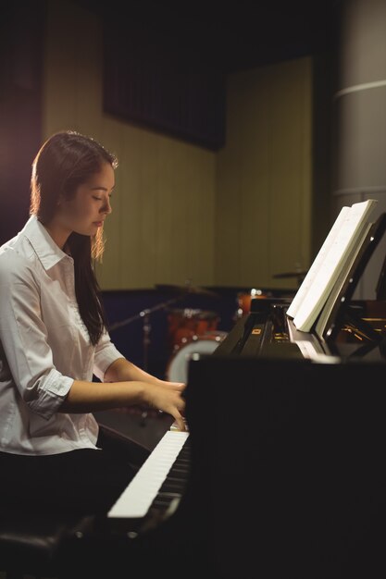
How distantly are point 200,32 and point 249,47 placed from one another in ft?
2.33

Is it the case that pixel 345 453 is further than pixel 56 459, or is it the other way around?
pixel 56 459

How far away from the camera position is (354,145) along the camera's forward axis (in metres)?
5.34

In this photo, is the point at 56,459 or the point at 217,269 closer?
the point at 56,459

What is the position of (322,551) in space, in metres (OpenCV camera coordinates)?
(0.22, 0.44, 0.96)

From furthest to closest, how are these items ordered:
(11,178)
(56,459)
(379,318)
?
1. (11,178)
2. (379,318)
3. (56,459)

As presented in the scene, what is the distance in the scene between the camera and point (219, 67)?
6914mm

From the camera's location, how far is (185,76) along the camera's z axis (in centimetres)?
653

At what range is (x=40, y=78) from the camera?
16.8 ft

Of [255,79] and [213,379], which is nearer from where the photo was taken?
[213,379]

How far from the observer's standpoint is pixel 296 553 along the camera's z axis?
3.16 feet

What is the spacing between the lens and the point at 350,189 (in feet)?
17.6

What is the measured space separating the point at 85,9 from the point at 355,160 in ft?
9.67

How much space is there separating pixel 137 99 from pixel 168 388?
486cm

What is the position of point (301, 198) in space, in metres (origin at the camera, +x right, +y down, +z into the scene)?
(1.28, -1.07, 6.68)

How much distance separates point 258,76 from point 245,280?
250 cm

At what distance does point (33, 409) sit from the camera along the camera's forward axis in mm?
1499

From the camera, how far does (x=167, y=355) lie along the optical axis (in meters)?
6.13

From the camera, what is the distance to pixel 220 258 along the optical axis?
7.32 metres

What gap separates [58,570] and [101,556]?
0.81 feet

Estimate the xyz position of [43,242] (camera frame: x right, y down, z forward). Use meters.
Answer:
(-0.44, -0.14, 1.66)

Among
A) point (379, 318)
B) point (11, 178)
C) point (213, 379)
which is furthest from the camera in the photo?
point (11, 178)

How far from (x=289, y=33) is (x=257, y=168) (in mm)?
1582
